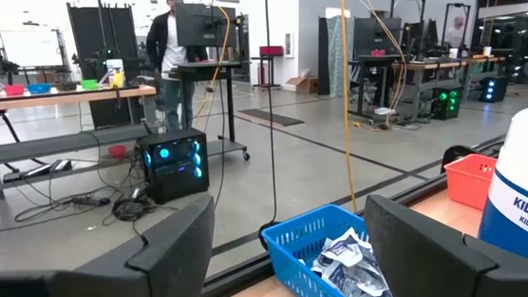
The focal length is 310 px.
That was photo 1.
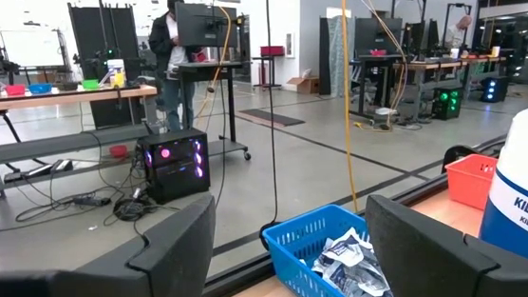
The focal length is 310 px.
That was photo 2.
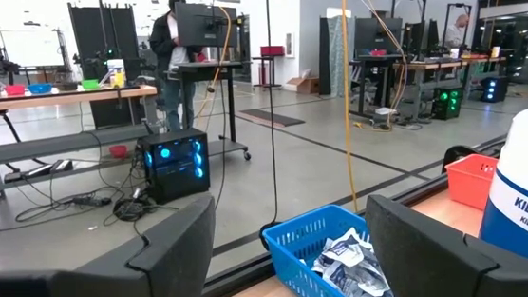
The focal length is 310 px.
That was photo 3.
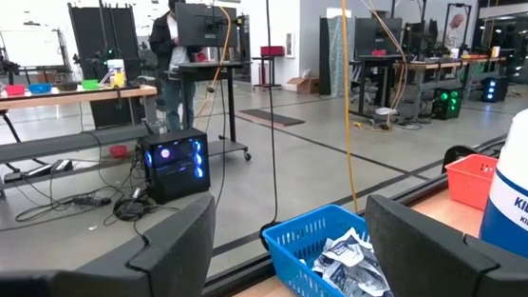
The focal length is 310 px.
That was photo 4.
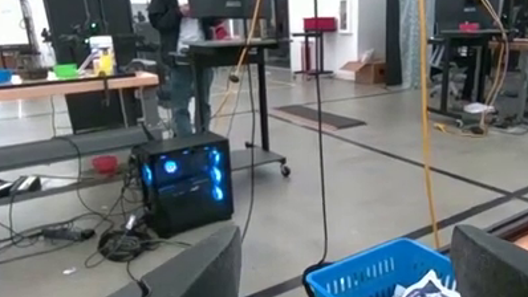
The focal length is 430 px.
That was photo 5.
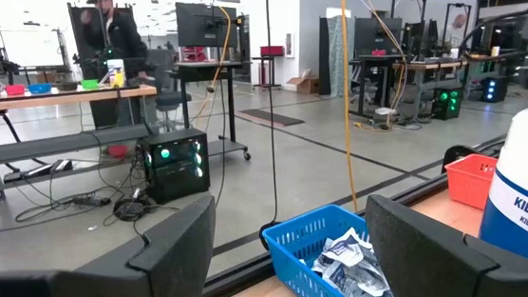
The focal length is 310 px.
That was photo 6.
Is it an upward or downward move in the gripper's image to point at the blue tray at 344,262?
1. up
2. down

2

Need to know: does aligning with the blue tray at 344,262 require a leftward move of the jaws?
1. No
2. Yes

1

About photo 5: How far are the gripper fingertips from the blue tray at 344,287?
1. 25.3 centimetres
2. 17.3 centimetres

1

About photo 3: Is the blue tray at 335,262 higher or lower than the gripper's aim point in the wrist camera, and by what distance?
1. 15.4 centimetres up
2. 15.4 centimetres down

2

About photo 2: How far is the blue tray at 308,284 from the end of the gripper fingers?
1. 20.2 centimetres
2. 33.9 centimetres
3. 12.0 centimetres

1

